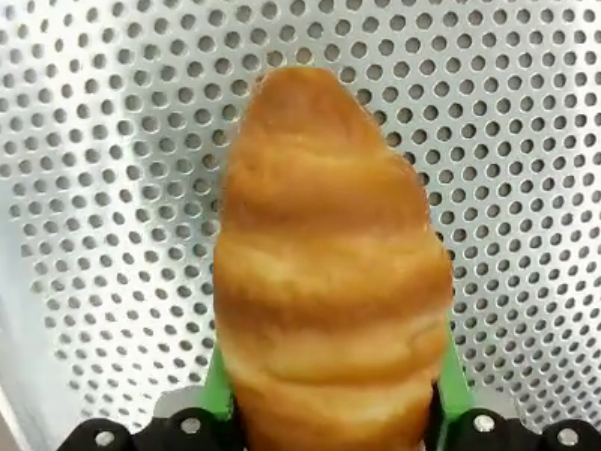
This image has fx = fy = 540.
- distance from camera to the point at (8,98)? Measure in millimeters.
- That's 152 mm.
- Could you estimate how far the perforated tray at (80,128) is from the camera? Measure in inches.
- Approximately 6.2 in.
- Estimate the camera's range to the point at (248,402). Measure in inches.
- Looks like 4.5 in.
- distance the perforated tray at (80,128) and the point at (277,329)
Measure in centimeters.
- Around 9.3 cm, point to point.
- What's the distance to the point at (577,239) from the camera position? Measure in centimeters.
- Looks like 17.8 cm.
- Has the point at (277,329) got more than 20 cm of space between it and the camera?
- Nope.
